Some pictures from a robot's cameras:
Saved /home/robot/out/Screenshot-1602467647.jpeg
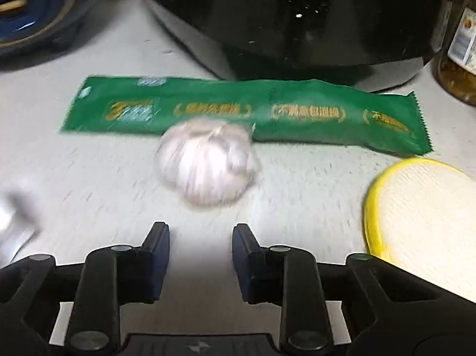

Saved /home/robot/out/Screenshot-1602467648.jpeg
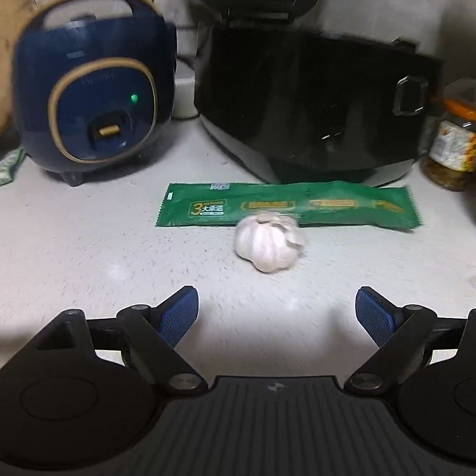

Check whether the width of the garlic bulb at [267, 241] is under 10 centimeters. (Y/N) Y
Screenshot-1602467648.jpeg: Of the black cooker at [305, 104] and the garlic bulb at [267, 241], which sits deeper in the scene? black cooker
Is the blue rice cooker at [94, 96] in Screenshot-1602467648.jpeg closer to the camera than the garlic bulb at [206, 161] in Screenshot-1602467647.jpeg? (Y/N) N
